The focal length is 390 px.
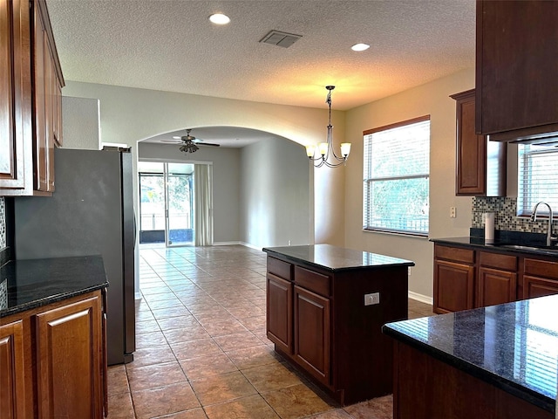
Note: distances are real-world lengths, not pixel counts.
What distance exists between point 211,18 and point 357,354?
8.88 feet

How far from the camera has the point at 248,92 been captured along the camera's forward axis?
5.25m

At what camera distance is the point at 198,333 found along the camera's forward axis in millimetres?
3875

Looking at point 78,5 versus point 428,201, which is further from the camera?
point 428,201

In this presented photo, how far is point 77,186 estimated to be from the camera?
296 cm

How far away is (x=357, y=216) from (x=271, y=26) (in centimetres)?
354

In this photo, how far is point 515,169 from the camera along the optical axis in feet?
13.0

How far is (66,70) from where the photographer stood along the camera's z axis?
4336mm

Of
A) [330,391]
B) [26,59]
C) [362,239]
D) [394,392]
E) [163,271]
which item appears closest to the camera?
[394,392]

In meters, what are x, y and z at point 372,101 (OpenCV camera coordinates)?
(1.38, -1.58, 5.74)

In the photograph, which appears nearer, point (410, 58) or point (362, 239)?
point (410, 58)

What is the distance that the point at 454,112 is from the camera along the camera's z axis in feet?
14.8

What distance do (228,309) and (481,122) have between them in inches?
163

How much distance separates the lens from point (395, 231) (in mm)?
5402

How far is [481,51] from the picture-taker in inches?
36.1

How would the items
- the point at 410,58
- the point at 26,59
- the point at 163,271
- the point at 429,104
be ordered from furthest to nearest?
the point at 163,271 > the point at 429,104 > the point at 410,58 > the point at 26,59

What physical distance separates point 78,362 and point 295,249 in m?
1.84

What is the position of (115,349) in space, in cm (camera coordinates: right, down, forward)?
(-131, 112, 314)

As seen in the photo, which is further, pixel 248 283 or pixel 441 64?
pixel 248 283

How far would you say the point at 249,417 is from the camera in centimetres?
239

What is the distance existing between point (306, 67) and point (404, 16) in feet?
4.54

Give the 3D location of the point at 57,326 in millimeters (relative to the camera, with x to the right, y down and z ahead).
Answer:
(-994, 523, 1760)

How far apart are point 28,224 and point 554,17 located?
3.11 metres
